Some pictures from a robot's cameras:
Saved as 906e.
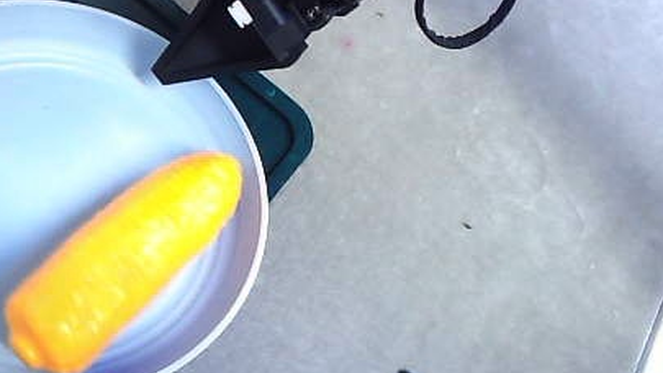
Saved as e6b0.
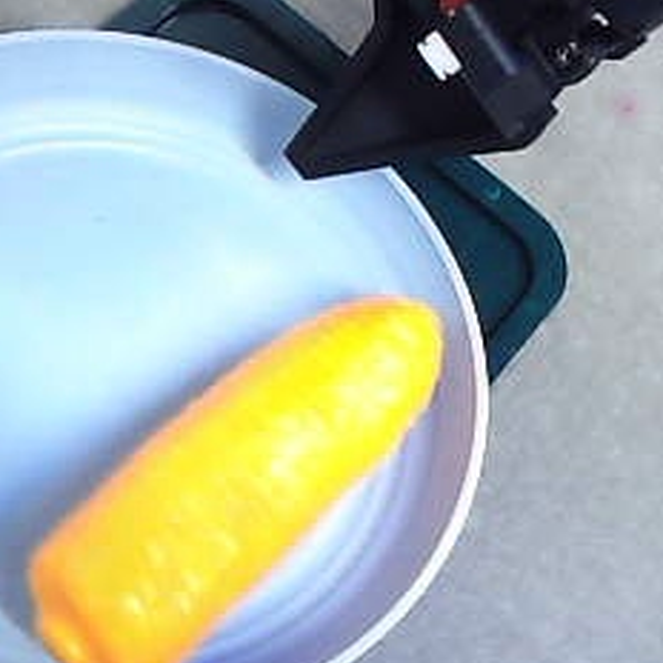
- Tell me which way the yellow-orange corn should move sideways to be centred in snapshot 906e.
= right
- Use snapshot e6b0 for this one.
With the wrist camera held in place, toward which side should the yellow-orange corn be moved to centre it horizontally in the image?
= right
